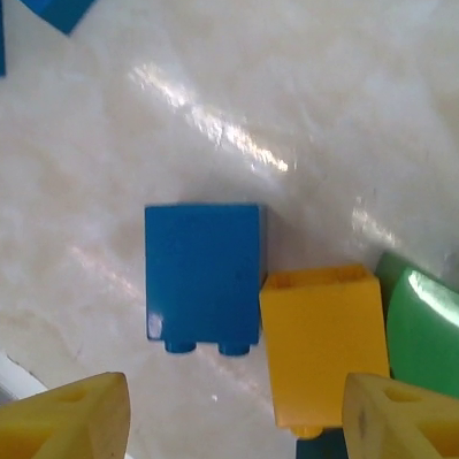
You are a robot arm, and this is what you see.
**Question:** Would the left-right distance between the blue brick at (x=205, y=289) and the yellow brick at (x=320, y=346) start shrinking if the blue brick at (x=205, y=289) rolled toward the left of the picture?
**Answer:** no

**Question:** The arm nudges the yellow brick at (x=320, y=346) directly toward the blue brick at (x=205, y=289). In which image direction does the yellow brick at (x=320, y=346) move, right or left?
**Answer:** left

